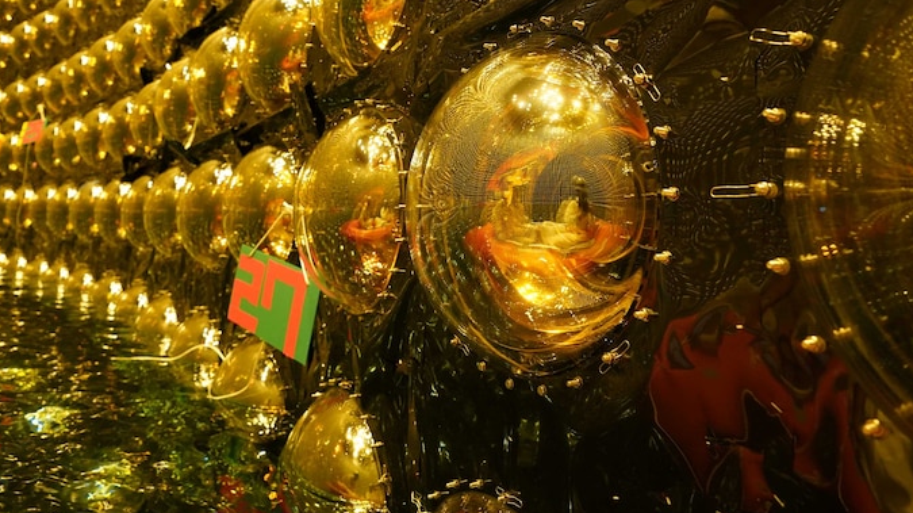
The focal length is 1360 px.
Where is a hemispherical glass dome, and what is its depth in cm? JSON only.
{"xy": [533, 202], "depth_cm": 200.9}
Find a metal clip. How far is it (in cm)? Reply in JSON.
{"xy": [745, 191], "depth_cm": 177.7}
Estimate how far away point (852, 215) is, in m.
1.573
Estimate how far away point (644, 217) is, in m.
1.944
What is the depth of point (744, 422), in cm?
178.1
